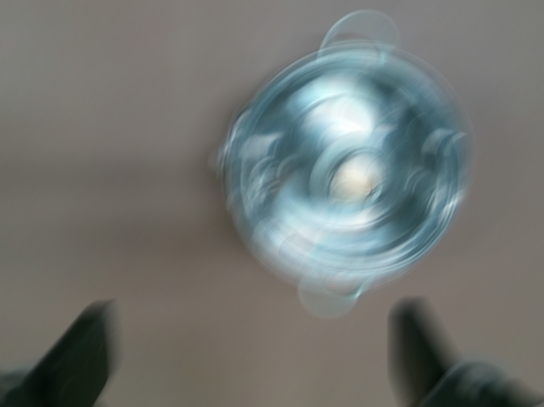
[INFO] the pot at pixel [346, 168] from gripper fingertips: 12.8 inches
